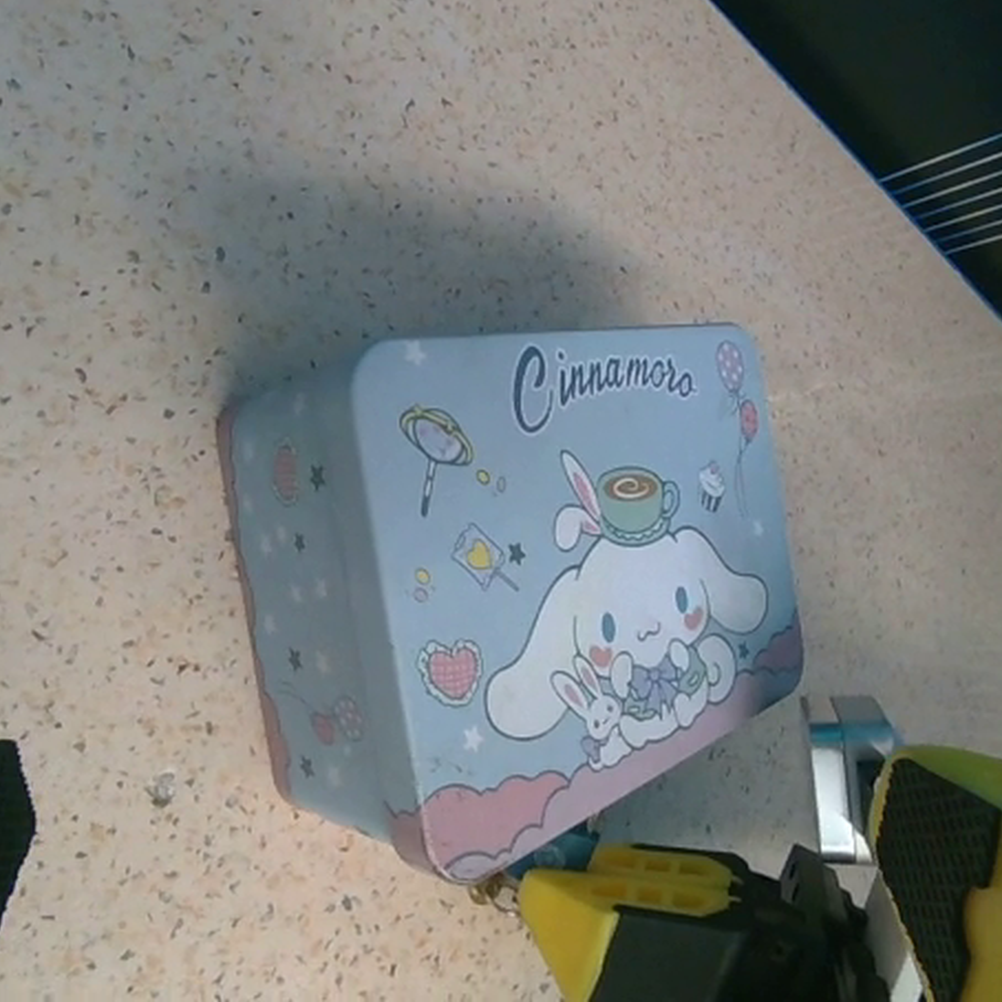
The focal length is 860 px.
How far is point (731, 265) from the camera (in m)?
0.438
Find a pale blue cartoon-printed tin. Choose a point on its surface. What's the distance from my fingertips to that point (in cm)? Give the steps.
Where the fingertips would meet: at (444, 786), depth ~ 9.3 cm
Pale blue cartoon-printed tin: at (513, 548), depth ~ 21.7 cm
Ahead = object depth - fingertip depth = 21.7 - 9.3 = 12.4 cm
Right of the fingertips ~ 1.9 cm
Down from the fingertips ~ -1.5 cm
Total distance = sqrt(ahead**2 + right**2 + down**2) = sqrt(12.4**2 + 1.9**2 + (-1.5)**2) = 12.6 cm
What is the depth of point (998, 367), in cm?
67.7
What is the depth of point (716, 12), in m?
0.458
